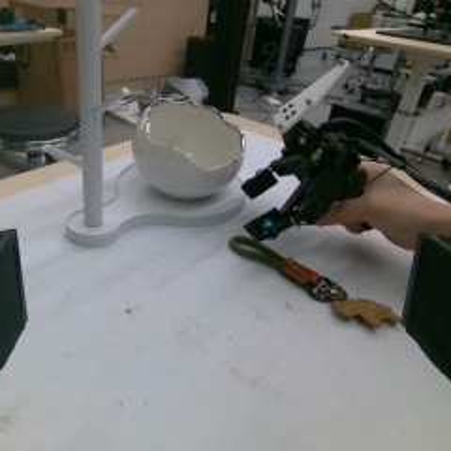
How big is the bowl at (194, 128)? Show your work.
Physical size: about 12.7 cm
Edges: (134, 133), (239, 168)
Size in pixels = sqrt((239 - 134)^2 + (168 - 133)^2) = 111 px
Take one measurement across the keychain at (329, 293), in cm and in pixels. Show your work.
Physical size: about 16.6 cm
Edges: (229, 243), (385, 322)
Size in pixels = sqrt((385 - 229)^2 + (322 - 243)^2) = 175 px
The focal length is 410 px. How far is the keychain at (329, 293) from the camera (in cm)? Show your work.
Depth = focal length * physical size / size in pixels = 410 * 16.6 / 175 = 38.9 cm
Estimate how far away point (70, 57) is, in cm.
216.2
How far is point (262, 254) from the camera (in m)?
0.43
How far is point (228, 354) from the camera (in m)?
0.32
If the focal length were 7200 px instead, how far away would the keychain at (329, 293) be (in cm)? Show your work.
Depth = focal length * physical size / size in pixels = 7200 * 16.6 / 175 = 683.0 cm
